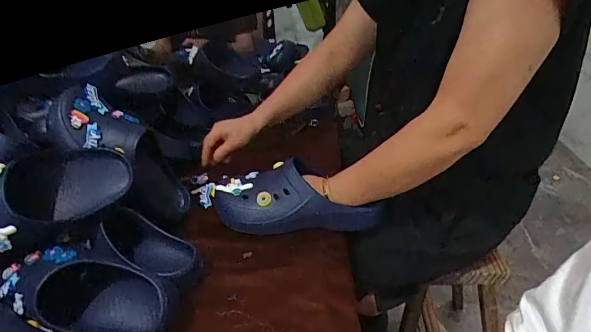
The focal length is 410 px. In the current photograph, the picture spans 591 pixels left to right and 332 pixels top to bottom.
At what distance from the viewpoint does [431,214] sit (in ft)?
2.19

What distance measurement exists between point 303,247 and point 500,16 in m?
0.42

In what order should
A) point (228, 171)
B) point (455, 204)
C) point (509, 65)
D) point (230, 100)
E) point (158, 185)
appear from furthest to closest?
1. point (230, 100)
2. point (228, 171)
3. point (158, 185)
4. point (455, 204)
5. point (509, 65)

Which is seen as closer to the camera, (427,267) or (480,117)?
(480,117)

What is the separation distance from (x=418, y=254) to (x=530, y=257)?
1227 millimetres

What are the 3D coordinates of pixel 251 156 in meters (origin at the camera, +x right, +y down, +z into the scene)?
(-0.096, -0.020, 0.878)

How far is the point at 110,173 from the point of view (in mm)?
623

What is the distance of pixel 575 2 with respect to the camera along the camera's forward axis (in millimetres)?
485

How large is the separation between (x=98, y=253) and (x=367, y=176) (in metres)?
0.42

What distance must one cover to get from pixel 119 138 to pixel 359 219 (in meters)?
0.41

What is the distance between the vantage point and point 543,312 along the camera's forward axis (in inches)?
14.28

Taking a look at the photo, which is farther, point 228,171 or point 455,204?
point 228,171

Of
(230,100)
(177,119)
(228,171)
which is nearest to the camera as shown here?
(228,171)

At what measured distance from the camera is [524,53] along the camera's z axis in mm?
479

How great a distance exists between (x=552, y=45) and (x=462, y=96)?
117mm

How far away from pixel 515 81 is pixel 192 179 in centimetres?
62.6

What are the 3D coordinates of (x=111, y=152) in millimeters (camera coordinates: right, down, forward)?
(-279, -20, 615)

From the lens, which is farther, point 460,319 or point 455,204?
point 460,319

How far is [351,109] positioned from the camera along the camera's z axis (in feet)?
4.92

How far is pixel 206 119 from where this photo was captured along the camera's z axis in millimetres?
1188

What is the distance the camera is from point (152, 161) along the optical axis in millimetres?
700

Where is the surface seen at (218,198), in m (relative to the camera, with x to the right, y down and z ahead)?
(-0.137, 0.058, 0.719)

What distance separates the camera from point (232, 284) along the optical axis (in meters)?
0.59
